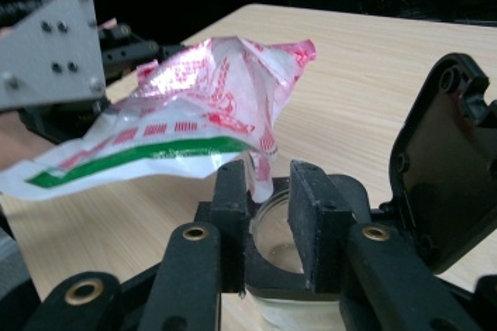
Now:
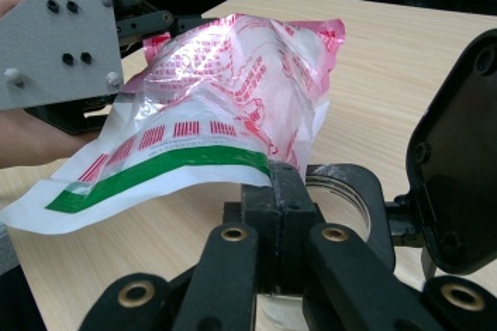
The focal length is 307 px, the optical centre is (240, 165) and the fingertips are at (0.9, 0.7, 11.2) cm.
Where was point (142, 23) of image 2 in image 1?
[131, 51]
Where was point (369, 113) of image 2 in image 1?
[362, 123]
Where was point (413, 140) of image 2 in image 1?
[394, 151]
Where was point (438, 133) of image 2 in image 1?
[415, 144]
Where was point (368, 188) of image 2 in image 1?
[355, 196]
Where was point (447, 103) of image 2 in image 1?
[420, 117]
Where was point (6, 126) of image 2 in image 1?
[11, 145]
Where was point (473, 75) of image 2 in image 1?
[440, 92]
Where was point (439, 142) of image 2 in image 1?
[416, 153]
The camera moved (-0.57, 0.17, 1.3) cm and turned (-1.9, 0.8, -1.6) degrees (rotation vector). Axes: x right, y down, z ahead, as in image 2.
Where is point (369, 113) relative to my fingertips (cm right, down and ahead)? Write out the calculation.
Match in image 1: (362, 123)
Lens distortion: small
Without the rotation = (362, 123) rotated by (1.9, -0.8, 1.6) degrees = (359, 116)
Shift in x = 359 - 369 = -10 px
Pixels from centre = 359 - 240 = 119 px
Depth = (focal length * move right - pixels from centre * move ahead) / shift = (307 * (-0.57) - 119 * 1.3) / (-10) = (-174.99 - 154.7) / (-10) = -329.69 / (-10) = 33.0 cm
Right of the camera ≈ 14.0 cm
Down from the camera ≈ -5.7 cm
Offset = (right, down, depth) - fingertips = (14.0, -5.7, 33.0) - (0.9, 0.7, 11.2) = (13.1, -6.4, 21.8) cm
Between the fingers? no
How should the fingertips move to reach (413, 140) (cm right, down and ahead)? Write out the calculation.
Match in image 1: (394, 151)
Lens distortion: small
Without the rotation = (394, 151) rotated by (1.9, -0.8, 1.6) degrees = (389, 145)
Shift in x = 389 - 413 = -24 px
Pixels from centre = 389 - 240 = 149 px
Depth = (focal length * move right - pixels from centre * move ahead) / shift = (307 * (-0.57) - 149 * 1.3) / (-24) = (-174.99 - 193.7) / (-24) = -368.69 / (-24) = 15.4 cm
Right of the camera = (x - centre x) * depth / focal length = (413 - 240) * 15.4 / 307 = 8.7 cm
Down from the camera = (y - centre y) * depth / focal length = (140 - 165) * 15.4 / 307 = -1.3 cm
Offset = (right, down, depth) - fingertips = (8.7, -1.3, 15.4) - (0.9, 0.7, 11.2) = (7.8, -2.0, 4.2) cm
Between the fingers? no
